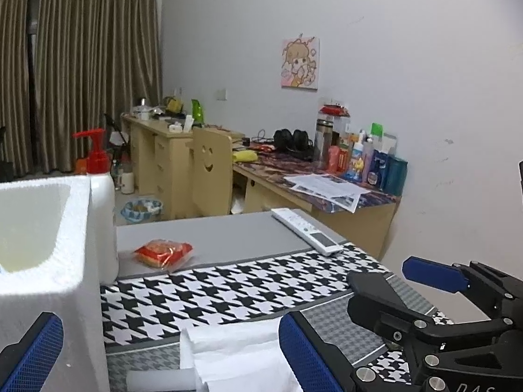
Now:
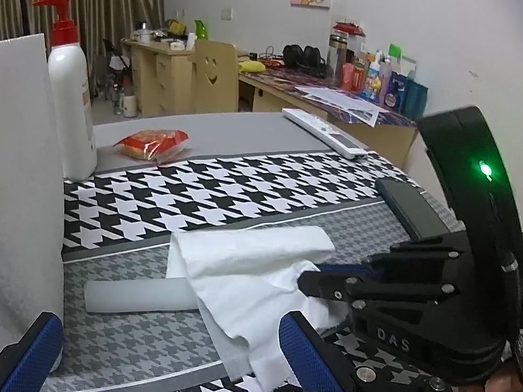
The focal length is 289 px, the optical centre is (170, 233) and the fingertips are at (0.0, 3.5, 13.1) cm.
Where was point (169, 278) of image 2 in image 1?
[182, 368]
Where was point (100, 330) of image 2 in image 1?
out of view
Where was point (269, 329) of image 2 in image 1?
out of view
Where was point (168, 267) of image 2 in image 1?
[181, 359]
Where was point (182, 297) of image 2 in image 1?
[193, 381]
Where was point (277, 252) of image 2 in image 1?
[262, 339]
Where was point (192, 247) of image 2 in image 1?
[197, 333]
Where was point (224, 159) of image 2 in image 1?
[221, 266]
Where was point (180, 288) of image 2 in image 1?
[191, 374]
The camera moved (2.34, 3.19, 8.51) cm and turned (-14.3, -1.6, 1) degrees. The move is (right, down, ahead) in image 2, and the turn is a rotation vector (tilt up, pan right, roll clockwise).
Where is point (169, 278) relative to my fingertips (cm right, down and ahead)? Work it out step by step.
Same point in image 1: (182, 368)
Lens distortion: too large to triangulate
Depth ~ 19.5 cm
Right of the camera = (x - centre x) * depth / focal length = (169 - 170) * 19.5 / 289 = -0.1 cm
Down from the camera = (y - centre y) * depth / focal length = (278 - 233) * 19.5 / 289 = 3.0 cm
Offset = (right, down, depth) - fingertips = (-0.1, 3.0, 19.5) - (0.0, 3.5, 13.1) = (-0.1, -0.5, 6.4) cm
Would the fingertips close on that exact spot? no
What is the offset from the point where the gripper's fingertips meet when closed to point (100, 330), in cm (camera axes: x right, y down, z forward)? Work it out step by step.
Same point in image 1: out of view, so can't triangulate
Depth ~ 16.7 cm
Right of the camera ~ -4.3 cm
Down from the camera ~ 6.0 cm
Offset = (right, down, depth) - fingertips = (-4.3, 6.0, 16.7) - (0.0, 3.5, 13.1) = (-4.3, 2.5, 3.6) cm
Would the fingertips close on that exact spot? no
